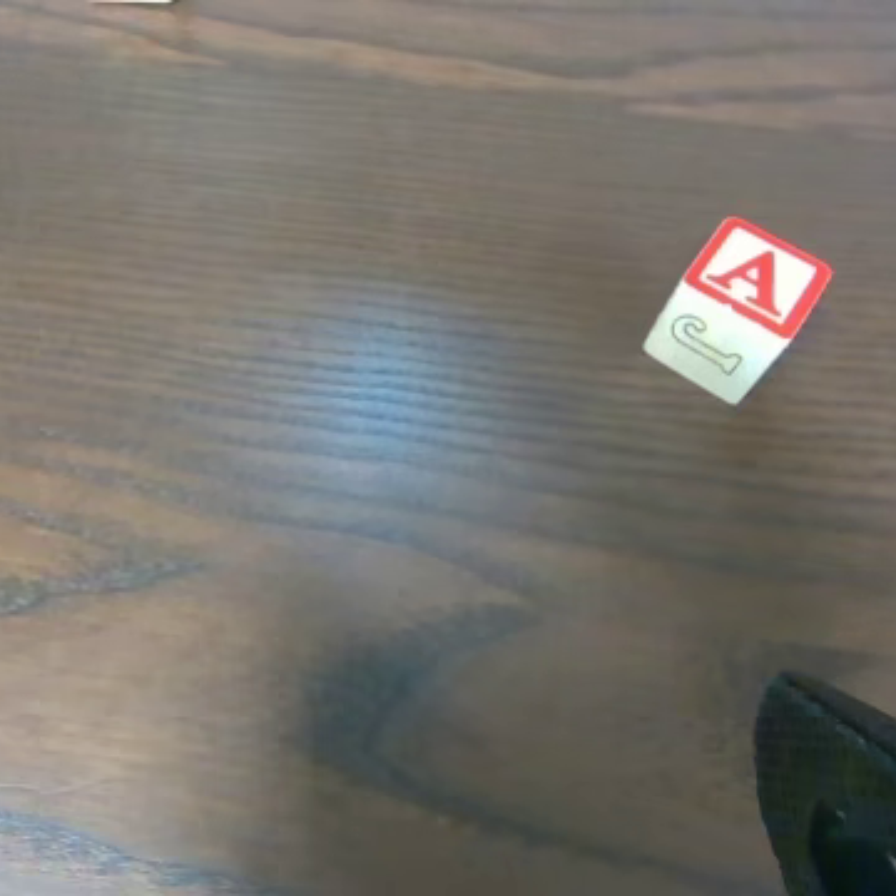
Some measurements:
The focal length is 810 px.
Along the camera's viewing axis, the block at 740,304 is 19.6 cm out.
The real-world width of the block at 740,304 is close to 2.9 cm.
